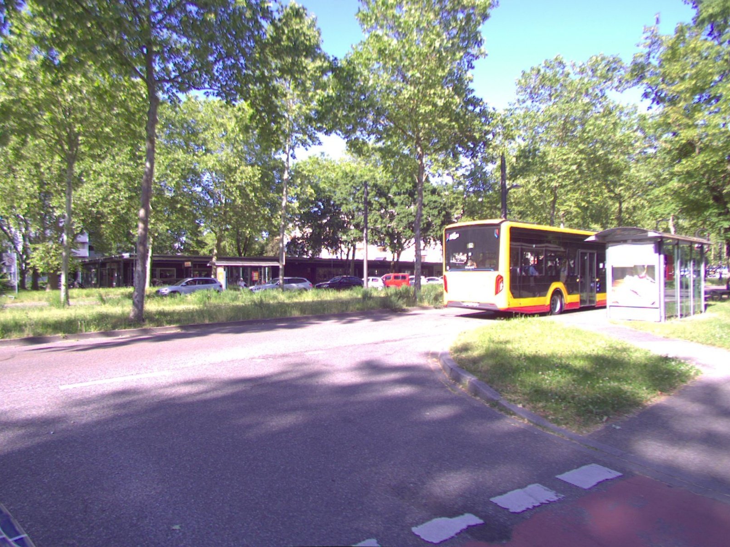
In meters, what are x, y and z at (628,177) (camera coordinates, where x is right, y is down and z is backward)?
(15.83, -5.62, -28.23)

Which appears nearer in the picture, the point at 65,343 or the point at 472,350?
the point at 472,350

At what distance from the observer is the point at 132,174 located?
35017 millimetres

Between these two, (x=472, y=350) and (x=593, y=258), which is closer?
(x=472, y=350)

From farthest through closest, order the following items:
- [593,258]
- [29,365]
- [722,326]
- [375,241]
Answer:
[375,241] > [593,258] > [722,326] > [29,365]

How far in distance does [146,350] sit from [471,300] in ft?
32.7

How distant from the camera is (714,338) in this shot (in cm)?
981

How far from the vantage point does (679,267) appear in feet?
46.7

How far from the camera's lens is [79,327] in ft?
38.6

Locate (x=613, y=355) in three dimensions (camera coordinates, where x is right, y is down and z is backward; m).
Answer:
(4.17, 1.34, -7.89)

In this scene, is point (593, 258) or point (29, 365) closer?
point (29, 365)

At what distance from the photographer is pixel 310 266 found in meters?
64.8

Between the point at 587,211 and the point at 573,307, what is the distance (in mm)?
44911

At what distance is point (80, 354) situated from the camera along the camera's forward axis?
29.5ft

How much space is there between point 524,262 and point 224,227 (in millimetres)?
31565

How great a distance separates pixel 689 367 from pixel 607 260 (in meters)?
8.15

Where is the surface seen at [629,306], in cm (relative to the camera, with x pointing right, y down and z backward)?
(785, 94, -1396)

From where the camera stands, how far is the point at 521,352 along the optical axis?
8024mm

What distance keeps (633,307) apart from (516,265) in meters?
3.49

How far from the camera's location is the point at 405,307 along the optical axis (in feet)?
61.1

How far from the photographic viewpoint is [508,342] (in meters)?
8.95

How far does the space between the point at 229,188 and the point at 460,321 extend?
2830 cm

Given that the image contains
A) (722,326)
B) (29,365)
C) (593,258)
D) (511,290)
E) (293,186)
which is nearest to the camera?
(29,365)
